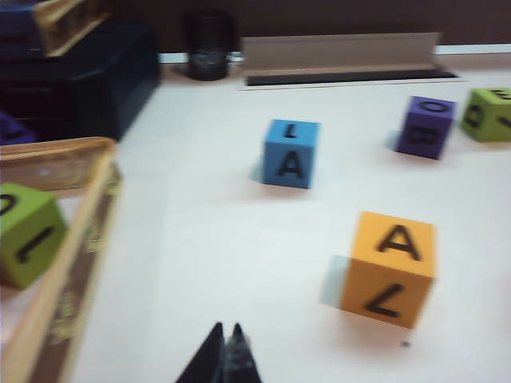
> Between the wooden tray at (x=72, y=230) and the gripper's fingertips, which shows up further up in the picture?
the wooden tray at (x=72, y=230)
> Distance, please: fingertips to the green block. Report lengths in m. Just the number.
0.219
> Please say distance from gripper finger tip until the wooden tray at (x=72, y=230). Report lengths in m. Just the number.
0.191
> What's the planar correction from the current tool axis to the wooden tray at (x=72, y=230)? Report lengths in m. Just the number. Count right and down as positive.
[-0.119, 0.062]
